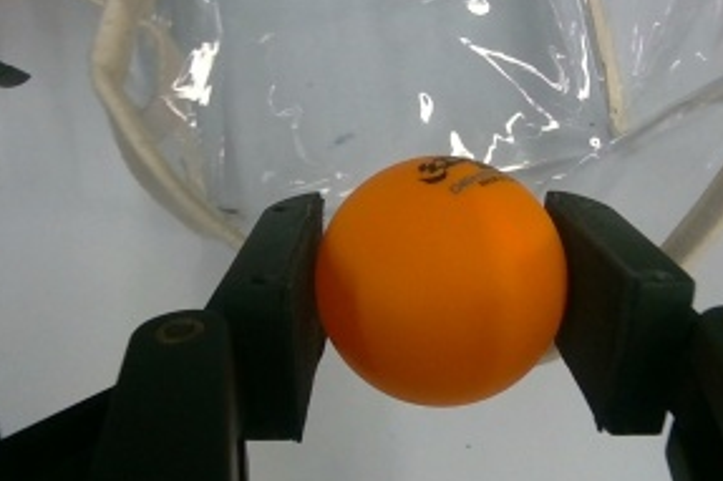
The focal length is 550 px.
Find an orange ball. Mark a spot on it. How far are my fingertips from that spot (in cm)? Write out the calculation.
Where the fingertips would meet: pixel (437, 280), depth ≈ 11.2 cm
Orange ball: pixel (439, 280), depth ≈ 8.5 cm
Ahead = object depth − fingertip depth = 8.5 − 11.2 = -2.7 cm
Right of the fingertips ≈ -0.2 cm
Down from the fingertips ≈ -0.2 cm
Total distance = √(ahead² + right² + down²) = √((-2.7)² + (-0.2)² + (-0.2)²) = 2.7 cm
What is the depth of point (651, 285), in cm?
7.4
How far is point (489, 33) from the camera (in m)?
0.315
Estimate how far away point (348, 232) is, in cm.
9.3
